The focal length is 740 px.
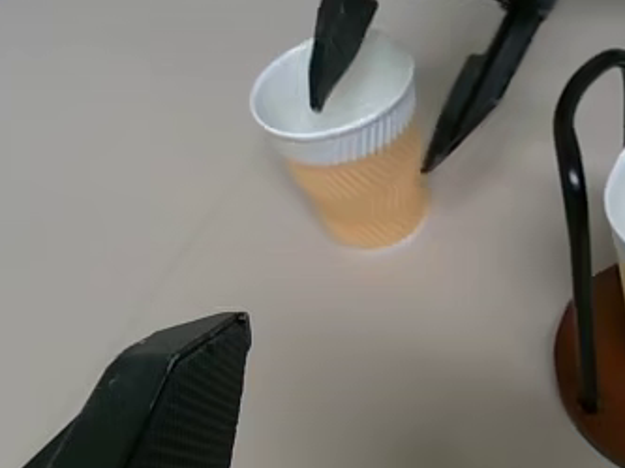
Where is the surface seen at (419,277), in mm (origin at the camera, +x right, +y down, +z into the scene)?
(50, 20, 341)

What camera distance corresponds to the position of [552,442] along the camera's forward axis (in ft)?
0.875

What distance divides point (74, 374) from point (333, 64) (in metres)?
0.197

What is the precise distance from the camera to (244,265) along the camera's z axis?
0.383 m

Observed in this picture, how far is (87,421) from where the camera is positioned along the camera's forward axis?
2.82 inches

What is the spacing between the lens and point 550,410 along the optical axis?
0.903 feet

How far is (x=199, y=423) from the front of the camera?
0.084 meters

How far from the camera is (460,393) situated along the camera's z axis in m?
0.294

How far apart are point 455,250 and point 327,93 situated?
0.093 metres

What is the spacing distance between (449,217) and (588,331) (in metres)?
0.135

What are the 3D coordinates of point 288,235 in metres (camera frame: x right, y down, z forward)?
(-0.012, 0.001, 0.386)

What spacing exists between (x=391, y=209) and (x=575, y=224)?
0.464ft

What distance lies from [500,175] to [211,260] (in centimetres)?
15.5

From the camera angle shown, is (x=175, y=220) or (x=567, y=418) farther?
(x=175, y=220)

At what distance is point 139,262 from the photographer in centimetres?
41.1

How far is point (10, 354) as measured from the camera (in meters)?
0.398

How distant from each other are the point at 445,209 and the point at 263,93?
10.3 centimetres

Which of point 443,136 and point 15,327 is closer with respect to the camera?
point 443,136

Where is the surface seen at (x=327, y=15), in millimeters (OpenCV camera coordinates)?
(7, -88, 307)

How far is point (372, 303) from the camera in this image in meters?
0.340

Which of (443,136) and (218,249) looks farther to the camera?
(218,249)
